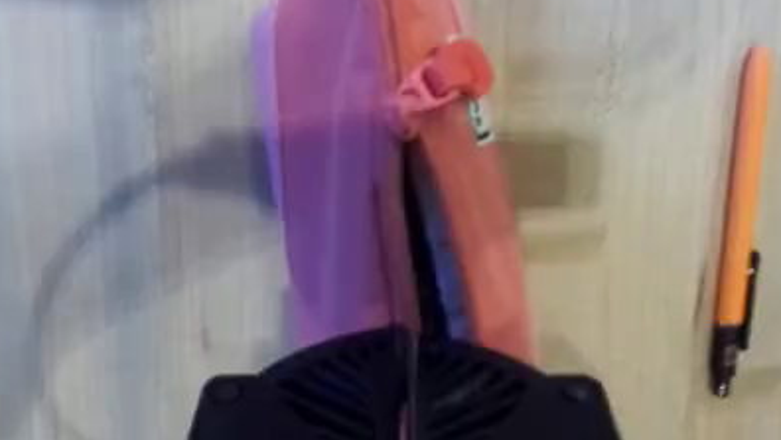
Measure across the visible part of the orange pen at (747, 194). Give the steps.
Actual span ≈ 14.5 cm
Edge pixels: (725, 396), (764, 49)
Apparent span = sqrt((764 - 725)^2 + (396 - 49)^2) = 349 px
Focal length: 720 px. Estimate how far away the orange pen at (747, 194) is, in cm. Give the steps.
Distance = focal length * actual span / apparent span = 720 * 14.5 / 349 = 29.9 cm
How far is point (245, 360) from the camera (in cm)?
30.3
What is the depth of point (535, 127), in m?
0.290
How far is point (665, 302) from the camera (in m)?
0.311
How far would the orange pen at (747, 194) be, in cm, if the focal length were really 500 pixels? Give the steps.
Distance = focal length * actual span / apparent span = 500 * 14.5 / 349 = 20.8 cm
